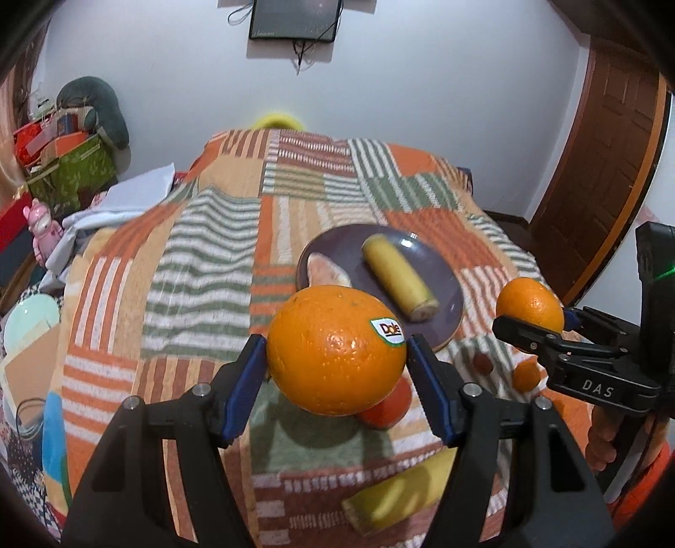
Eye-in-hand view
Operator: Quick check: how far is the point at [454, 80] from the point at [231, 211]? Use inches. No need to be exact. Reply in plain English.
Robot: About 58 inches, straight-line.
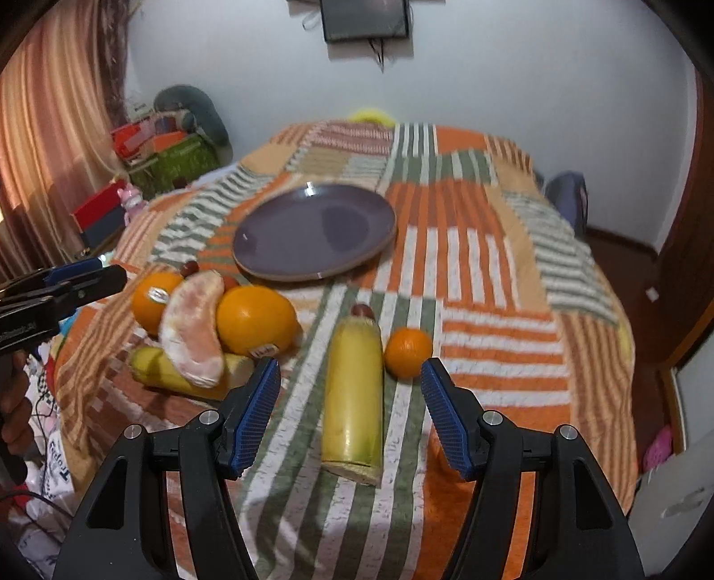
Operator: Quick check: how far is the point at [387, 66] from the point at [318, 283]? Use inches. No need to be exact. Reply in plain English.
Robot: About 52 inches, straight-line.
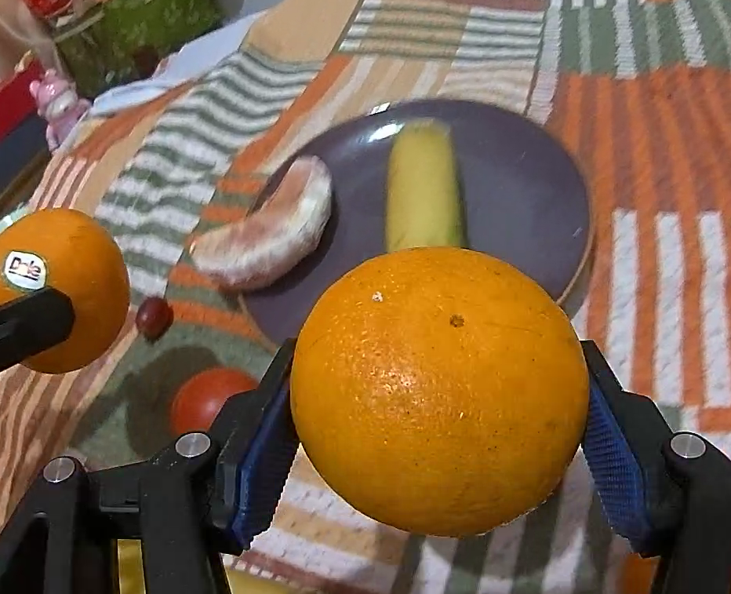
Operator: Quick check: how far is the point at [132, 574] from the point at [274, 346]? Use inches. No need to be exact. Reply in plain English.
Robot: About 5 inches, straight-line.
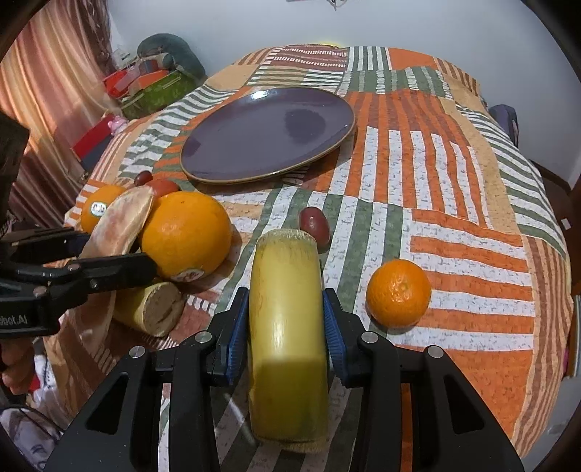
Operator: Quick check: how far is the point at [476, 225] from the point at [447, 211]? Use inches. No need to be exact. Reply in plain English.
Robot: About 1 inch, straight-line.
